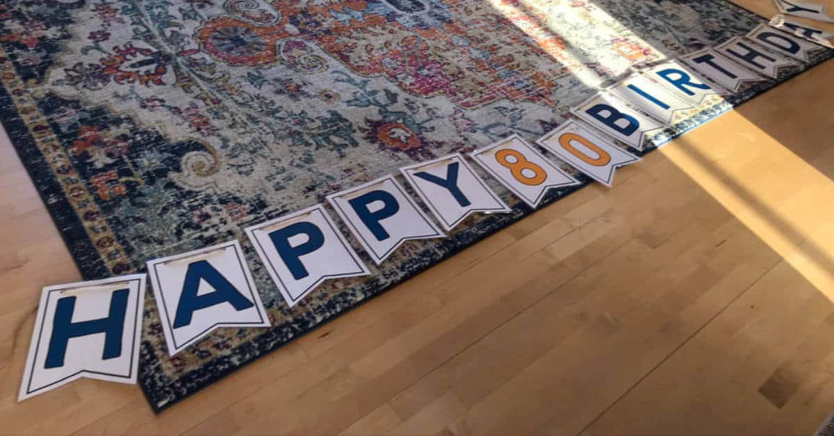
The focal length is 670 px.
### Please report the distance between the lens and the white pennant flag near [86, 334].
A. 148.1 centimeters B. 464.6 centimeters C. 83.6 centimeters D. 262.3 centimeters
C

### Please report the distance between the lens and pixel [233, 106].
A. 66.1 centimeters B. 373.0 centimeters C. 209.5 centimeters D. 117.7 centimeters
D

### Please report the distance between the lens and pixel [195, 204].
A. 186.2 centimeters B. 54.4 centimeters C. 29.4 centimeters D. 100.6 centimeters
D

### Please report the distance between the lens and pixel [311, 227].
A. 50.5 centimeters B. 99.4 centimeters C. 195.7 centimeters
B

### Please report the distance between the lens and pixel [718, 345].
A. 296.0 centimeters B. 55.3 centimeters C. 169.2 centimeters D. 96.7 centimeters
D

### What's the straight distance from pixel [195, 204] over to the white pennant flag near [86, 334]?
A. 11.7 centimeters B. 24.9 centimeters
B

